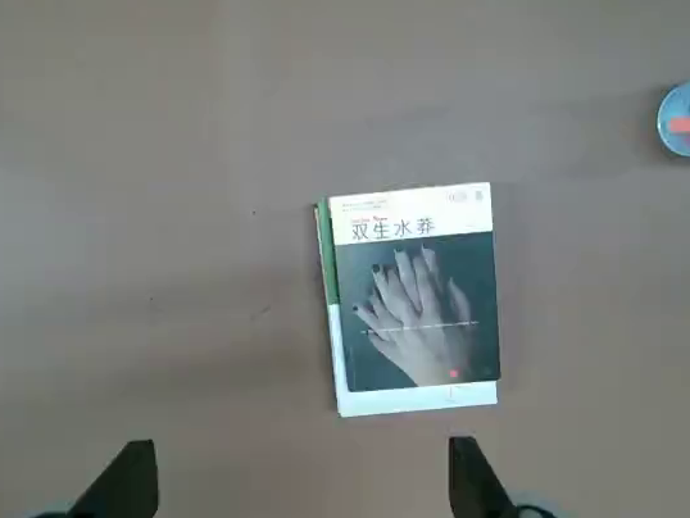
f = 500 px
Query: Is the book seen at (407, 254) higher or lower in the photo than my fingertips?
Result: Higher.
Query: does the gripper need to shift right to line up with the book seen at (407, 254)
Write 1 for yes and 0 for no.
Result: 1
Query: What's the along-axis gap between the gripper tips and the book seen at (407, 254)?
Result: 36.9 cm.
